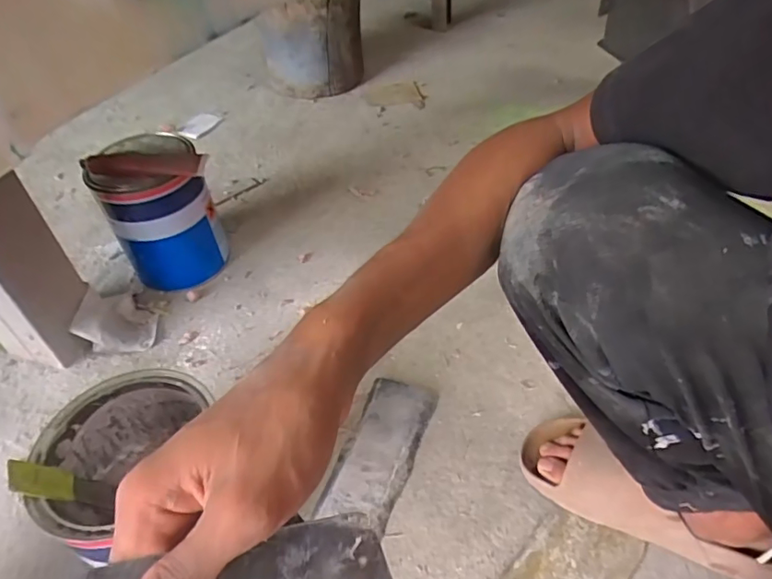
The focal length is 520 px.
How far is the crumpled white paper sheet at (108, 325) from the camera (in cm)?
80.2
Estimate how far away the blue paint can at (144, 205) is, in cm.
86.0
